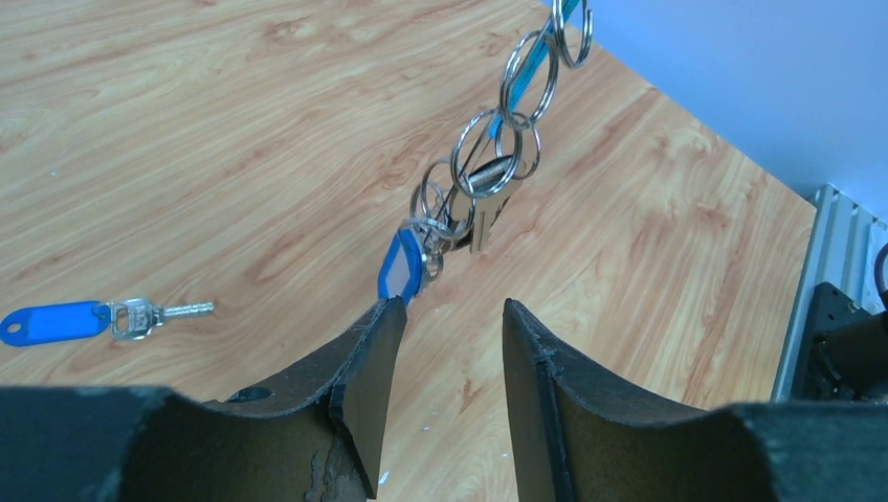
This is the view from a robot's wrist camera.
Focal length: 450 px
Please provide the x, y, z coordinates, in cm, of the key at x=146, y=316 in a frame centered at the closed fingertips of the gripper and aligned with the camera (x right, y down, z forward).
(-17.9, 1.9, 11.4)
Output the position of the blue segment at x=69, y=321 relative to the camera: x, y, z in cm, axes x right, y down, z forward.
(-21.3, 3.7, 24.9)
